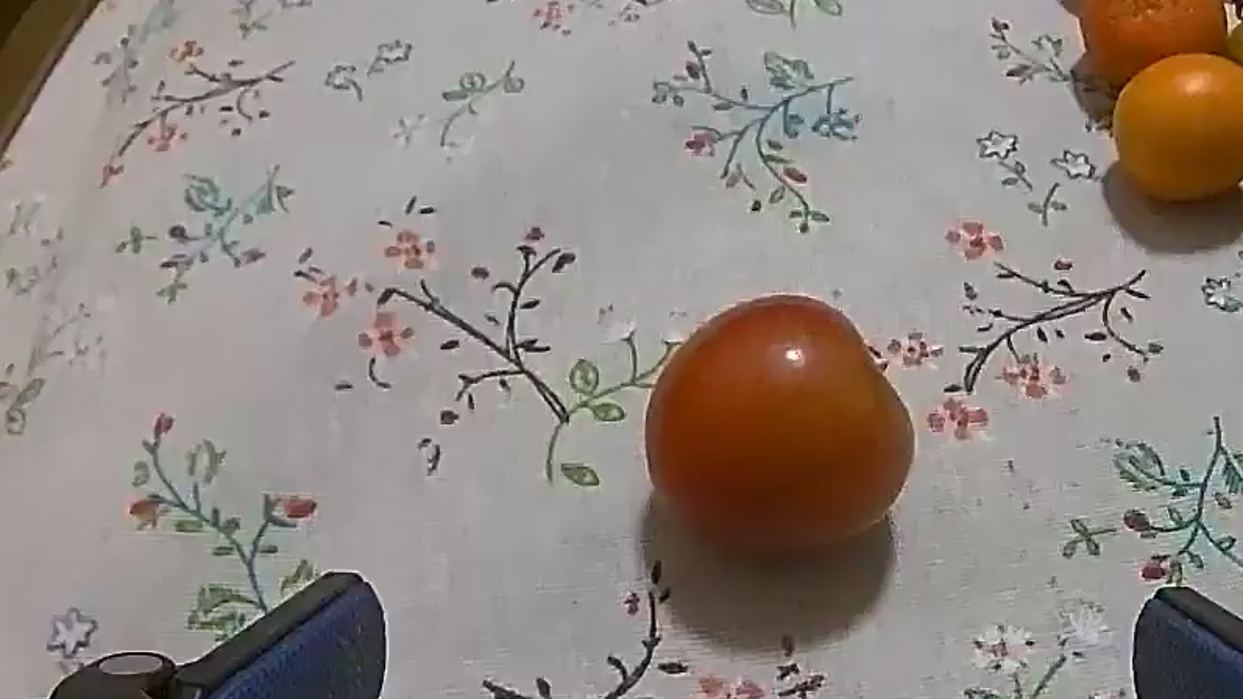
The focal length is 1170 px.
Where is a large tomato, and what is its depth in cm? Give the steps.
Location: (779, 423)
Edges: (703, 325), (840, 546)
Apparent span = sqrt((840 - 703)^2 + (546 - 325)^2) = 260 px
Real span ≈ 4.2 cm
Distance from the camera = focal length * real span / apparent span = 1170 * 4.2 / 260 = 18.9 cm
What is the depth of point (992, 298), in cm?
23.6
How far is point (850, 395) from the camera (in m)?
0.180
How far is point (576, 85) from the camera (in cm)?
27.2
